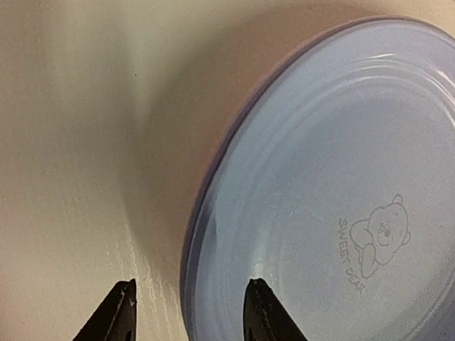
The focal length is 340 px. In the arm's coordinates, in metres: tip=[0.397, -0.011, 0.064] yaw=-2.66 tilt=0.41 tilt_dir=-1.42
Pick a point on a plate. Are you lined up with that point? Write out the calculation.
Plate: at (356, 190)
Going straight down, the gripper lands at: (184, 276)
Gap right in the image ≈ 0.079 m
Gap up in the image ≈ 0.021 m
Image right, in the arm's axes = (cos(yaw), sin(yaw)) = (cos(-2.66), sin(-2.66)) = (-0.886, -0.463)
Image up, in the arm's axes = (-sin(yaw), cos(yaw)) = (0.463, -0.886)
Move = gap right × image right + gap up × image up = 0.079 × (-0.886, -0.463) + 0.021 × (0.463, -0.886) = (-0.060, -0.055) m
Goal = tip + move = (0.397, -0.011) + (-0.060, -0.055) = (0.337, -0.066) m
Distance to move = √((-0.060)² + (-0.055)²) = 0.081 m
Lined up (within 0.02 m)? 0.081 ≥ 0.02, so no
